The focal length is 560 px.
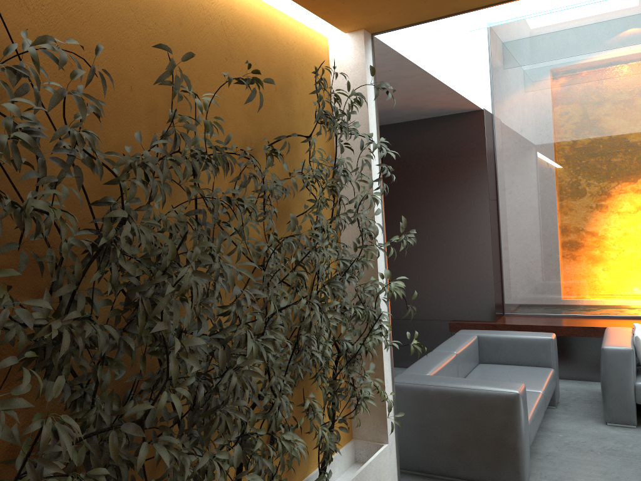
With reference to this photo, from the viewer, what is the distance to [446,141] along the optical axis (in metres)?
6.44

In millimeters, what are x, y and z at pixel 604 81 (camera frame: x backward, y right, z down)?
(-6049, 3093, -1736)

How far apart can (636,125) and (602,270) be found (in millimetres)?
1597

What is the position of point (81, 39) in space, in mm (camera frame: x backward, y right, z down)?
(-1937, -833, -702)

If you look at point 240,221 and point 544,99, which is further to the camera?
point 544,99

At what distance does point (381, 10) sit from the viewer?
317 centimetres

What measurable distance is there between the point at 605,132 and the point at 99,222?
589cm

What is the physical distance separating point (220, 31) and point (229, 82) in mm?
671

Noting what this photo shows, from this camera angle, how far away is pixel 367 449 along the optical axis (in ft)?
11.6

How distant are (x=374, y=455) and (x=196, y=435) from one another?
1.69 meters

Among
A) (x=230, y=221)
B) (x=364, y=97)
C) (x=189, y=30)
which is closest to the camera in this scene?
(x=230, y=221)

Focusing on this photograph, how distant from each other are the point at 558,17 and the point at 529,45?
16.0 inches

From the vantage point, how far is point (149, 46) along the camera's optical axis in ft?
7.27

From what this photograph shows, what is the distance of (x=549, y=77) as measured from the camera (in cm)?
631

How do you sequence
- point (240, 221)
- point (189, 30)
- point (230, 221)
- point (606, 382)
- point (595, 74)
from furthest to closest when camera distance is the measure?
1. point (595, 74)
2. point (606, 382)
3. point (189, 30)
4. point (240, 221)
5. point (230, 221)

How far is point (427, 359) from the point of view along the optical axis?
451cm

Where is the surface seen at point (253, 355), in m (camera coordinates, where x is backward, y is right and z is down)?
(-1.88, -0.23, 0.39)

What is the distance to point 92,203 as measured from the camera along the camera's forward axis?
1.72 m

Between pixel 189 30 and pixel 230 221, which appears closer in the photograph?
pixel 230 221

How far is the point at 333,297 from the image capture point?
2941 mm

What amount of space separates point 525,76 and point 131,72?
5459 mm

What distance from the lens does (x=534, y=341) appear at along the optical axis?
5.13 m

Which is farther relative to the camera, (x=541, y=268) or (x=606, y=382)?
(x=541, y=268)
